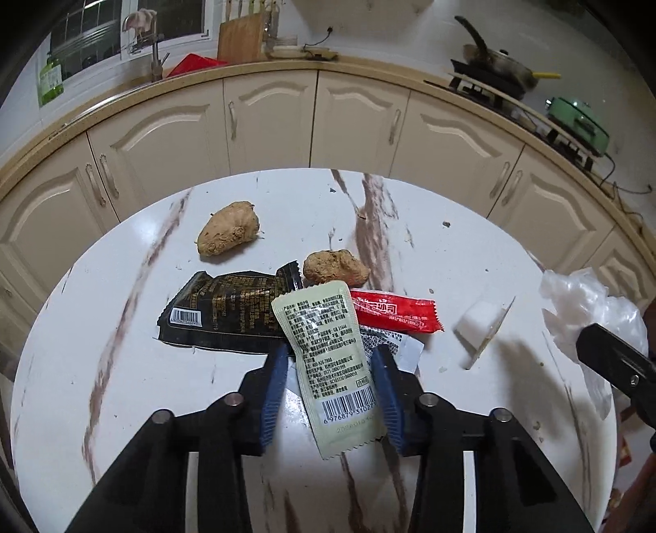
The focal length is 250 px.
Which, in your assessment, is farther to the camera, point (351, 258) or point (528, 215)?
point (528, 215)

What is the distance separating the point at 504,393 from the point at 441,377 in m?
0.05

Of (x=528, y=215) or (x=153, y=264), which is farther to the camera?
(x=528, y=215)

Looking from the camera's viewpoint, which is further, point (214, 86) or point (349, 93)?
point (349, 93)

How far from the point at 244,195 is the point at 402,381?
207 mm

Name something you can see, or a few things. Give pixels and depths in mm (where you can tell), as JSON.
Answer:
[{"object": "small clear packet", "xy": [480, 324]}, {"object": "sink tap", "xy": [154, 62]}, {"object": "white printed wrapper", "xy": [400, 347], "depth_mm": 131}, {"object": "pan", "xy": [496, 62]}, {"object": "red wrapper", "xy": [394, 312], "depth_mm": 136}, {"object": "pale green sachet", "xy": [324, 340], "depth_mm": 118}]

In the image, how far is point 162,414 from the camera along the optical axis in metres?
0.07

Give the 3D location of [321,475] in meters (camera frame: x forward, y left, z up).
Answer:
(0.099, 0.004, -0.088)

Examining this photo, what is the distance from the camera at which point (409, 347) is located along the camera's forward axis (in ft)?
0.43

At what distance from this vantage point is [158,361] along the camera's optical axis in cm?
12.2

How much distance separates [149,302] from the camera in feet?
0.47

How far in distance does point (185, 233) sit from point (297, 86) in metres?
0.93

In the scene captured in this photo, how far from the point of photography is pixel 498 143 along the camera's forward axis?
0.58m

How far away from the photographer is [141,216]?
0.20 m

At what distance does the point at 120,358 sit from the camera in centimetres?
11.7

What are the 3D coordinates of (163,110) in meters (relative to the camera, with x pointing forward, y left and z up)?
(0.467, 0.453, 0.482)

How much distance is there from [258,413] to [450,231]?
221 millimetres

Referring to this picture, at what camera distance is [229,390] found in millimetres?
120
